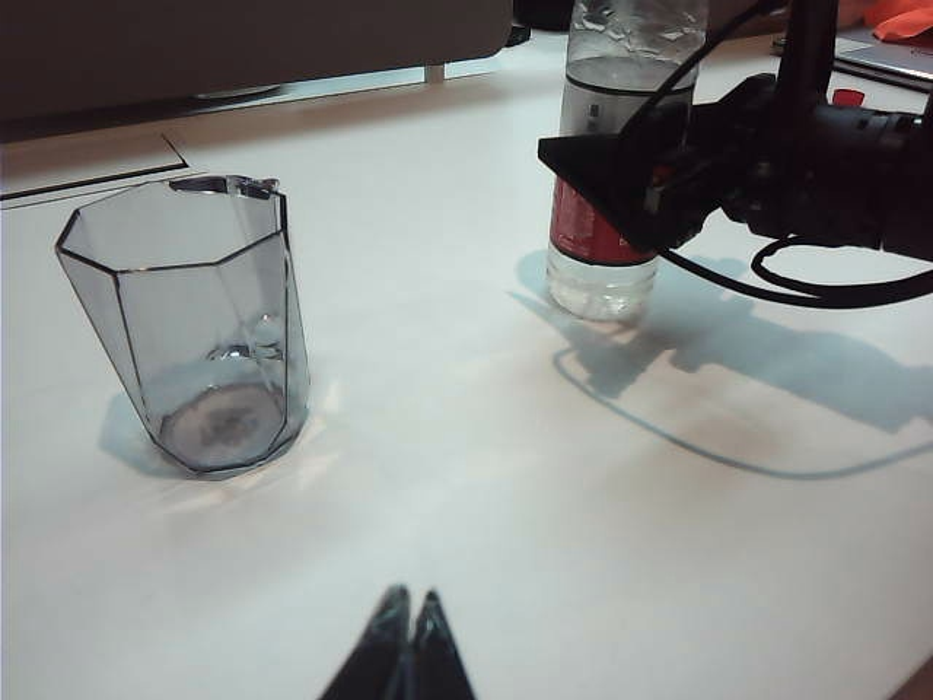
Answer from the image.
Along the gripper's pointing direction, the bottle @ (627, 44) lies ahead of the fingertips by 10.2 in.
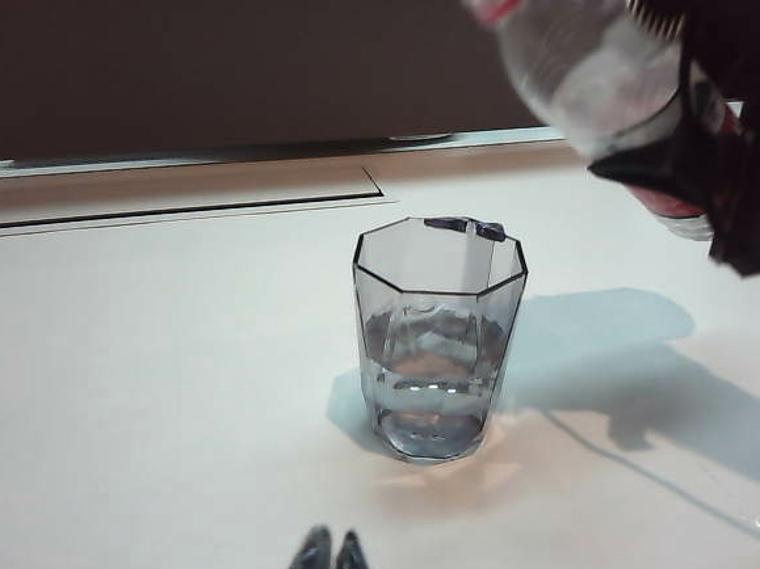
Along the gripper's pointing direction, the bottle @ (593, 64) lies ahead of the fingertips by 7.9 in.
